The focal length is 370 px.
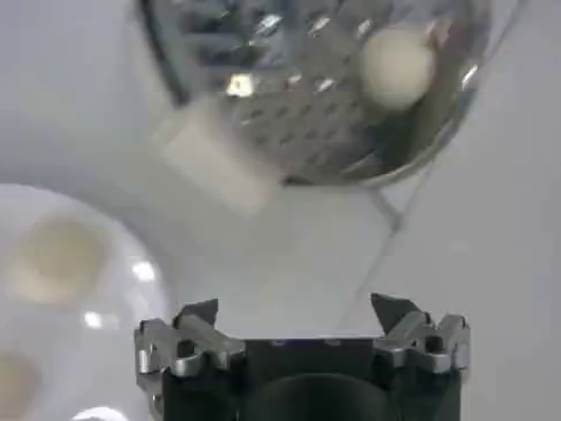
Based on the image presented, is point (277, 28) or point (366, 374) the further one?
point (277, 28)

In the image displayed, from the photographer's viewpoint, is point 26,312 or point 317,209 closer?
point 26,312

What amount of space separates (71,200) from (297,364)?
348 mm

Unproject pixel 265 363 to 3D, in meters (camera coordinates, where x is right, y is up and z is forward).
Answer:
(-0.005, -0.052, 0.125)

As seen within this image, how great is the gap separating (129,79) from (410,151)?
30.3cm

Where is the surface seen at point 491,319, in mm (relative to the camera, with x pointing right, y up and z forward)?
(242, -125, 421)

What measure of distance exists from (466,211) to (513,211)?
63mm

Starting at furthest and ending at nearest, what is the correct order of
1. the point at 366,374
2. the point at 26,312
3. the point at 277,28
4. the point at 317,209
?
the point at 317,209, the point at 26,312, the point at 277,28, the point at 366,374

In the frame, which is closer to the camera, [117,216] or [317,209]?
[117,216]

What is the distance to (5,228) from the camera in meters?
0.35

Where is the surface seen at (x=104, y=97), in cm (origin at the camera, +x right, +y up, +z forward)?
(-18.7, 12.0, 39.5)

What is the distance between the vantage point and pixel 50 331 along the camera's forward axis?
387 millimetres

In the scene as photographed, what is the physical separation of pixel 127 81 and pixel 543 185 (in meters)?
0.52

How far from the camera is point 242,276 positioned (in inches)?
19.42

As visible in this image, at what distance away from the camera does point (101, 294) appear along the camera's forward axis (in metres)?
0.40

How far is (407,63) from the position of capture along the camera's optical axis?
1.128ft

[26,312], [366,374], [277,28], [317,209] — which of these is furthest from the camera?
[317,209]

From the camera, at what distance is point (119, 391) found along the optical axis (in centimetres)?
42.4

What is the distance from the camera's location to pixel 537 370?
38.0 centimetres

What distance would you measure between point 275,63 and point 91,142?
214mm

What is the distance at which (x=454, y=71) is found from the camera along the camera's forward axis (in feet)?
1.13

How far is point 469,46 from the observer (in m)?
0.34

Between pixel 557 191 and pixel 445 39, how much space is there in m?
0.26
